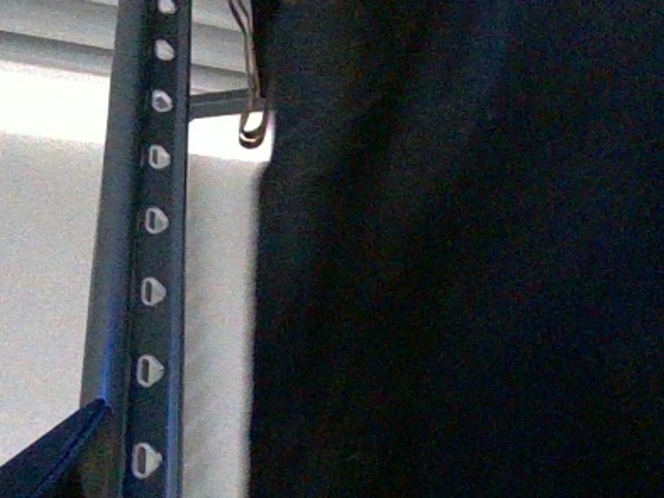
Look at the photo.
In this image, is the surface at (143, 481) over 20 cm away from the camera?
Yes
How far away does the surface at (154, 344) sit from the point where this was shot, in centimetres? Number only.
41.9
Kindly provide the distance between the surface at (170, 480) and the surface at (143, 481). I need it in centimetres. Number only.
1.6
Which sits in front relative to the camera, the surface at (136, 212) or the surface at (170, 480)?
surface at (170, 480)
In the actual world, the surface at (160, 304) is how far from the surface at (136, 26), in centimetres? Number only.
24.9
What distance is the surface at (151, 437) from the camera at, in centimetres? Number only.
38.5
